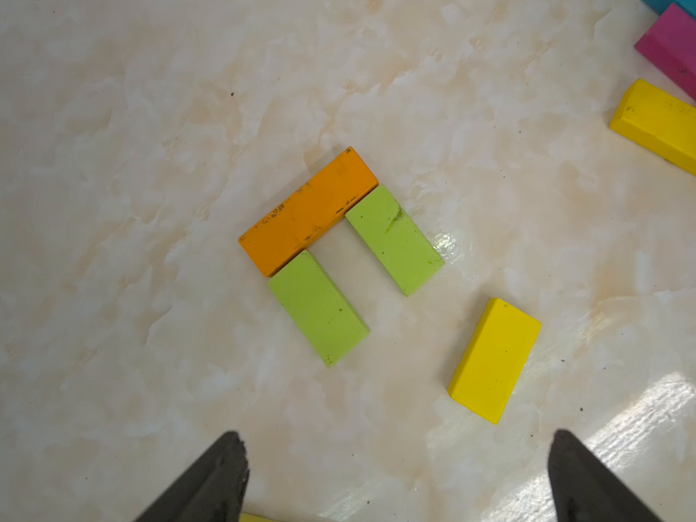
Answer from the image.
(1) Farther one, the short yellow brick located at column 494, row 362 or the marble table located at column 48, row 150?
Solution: the marble table
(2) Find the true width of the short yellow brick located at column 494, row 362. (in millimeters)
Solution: 33 mm
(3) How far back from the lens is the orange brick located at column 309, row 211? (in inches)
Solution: 8.8 in
